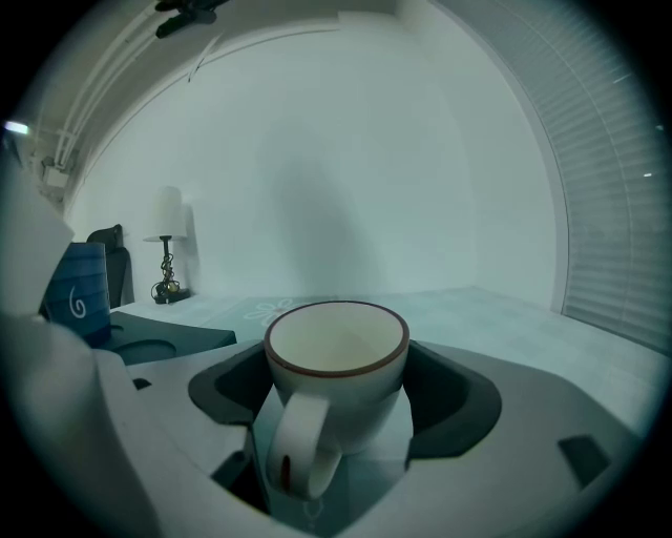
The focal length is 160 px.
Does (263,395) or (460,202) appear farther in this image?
(460,202)

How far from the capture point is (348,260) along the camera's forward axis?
0.45 metres

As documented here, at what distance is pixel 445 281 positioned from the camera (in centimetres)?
45.1

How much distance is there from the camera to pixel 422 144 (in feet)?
1.35

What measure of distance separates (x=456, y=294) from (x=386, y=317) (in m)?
0.44

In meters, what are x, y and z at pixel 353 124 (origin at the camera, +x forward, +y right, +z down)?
(0.411, 0.056, -0.457)

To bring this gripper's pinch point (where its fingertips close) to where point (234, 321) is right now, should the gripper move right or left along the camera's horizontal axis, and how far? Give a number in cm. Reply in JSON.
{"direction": "left", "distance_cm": 20.3}

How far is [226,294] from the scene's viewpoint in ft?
1.53

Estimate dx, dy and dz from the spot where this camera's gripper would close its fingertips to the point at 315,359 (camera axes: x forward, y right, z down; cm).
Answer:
(-4.8, -0.1, -1.5)

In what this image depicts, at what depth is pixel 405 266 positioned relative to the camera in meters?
0.45

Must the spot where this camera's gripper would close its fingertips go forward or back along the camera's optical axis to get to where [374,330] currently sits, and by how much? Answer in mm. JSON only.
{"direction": "back", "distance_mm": 33}

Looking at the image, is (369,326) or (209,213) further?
(209,213)

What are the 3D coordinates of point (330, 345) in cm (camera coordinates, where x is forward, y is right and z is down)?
(6.7, -0.3, 3.6)

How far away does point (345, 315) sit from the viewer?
84mm

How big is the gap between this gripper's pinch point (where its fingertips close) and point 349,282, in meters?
0.35

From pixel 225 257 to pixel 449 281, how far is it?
28.86 inches

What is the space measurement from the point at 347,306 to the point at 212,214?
58.4 centimetres

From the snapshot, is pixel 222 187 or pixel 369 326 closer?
pixel 369 326

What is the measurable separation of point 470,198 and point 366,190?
1.226 ft

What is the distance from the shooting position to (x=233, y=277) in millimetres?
460

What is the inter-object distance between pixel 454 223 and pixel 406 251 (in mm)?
196

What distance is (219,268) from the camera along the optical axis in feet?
1.50

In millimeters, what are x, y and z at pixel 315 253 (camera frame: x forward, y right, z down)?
(450, -58, -35)

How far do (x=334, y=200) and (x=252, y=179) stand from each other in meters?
0.27

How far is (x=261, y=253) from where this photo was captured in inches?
17.80
